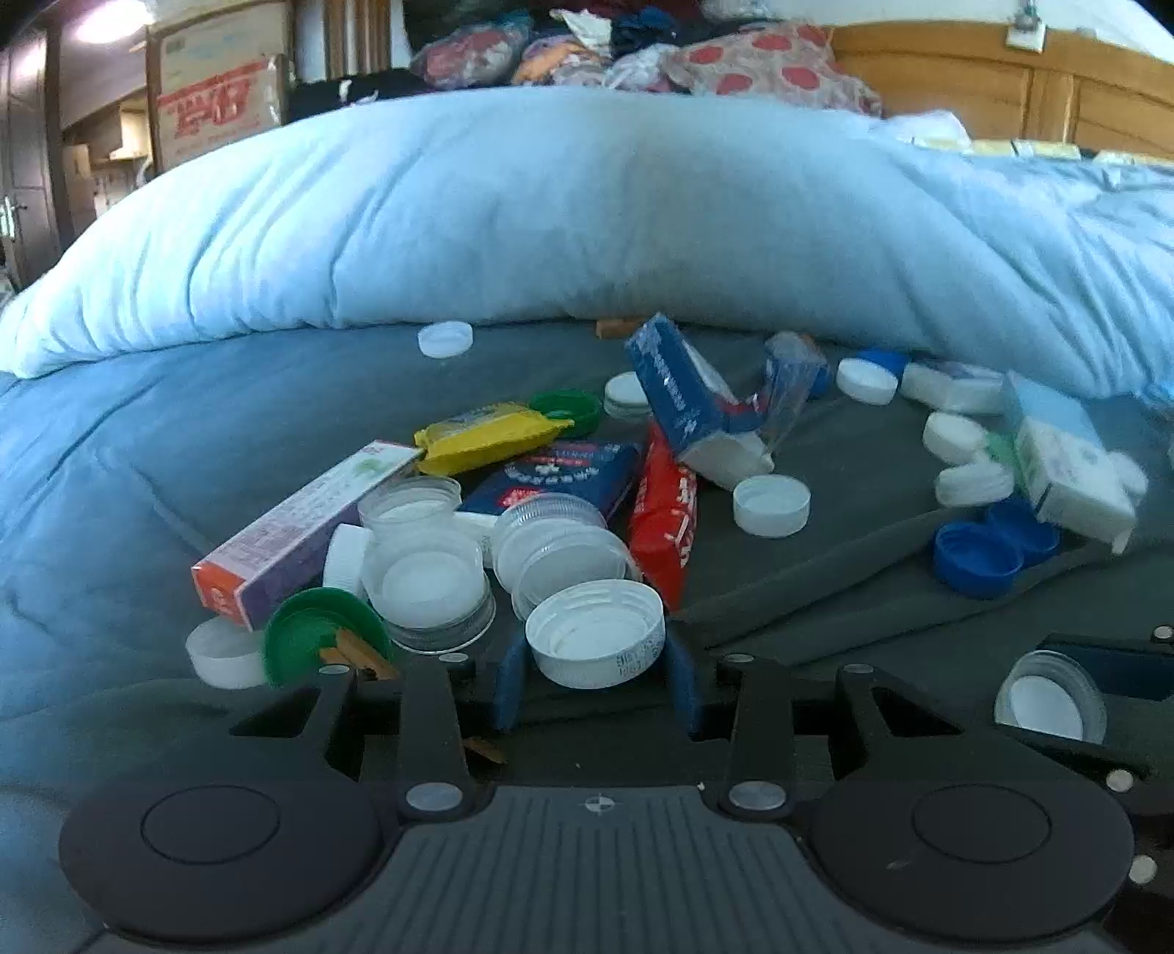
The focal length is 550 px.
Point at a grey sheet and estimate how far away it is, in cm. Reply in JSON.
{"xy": [843, 587], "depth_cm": 18.4}
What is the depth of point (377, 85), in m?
1.111
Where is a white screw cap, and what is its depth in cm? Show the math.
Pixel: (596, 633)
Edge pixels: (532, 651), (664, 618)
Size in the image = √((664 - 532)² + (651 - 618)²) = 136 px
Real size ≈ 3.4 cm
Depth = focal length × real size / size in the image = 550 × 3.4 / 136 = 13.8 cm
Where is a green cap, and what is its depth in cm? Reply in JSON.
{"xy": [322, 635], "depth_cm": 13.9}
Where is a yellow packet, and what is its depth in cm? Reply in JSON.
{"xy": [485, 436], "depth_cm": 21.7}
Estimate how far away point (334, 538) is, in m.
0.175
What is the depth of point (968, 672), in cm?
15.3
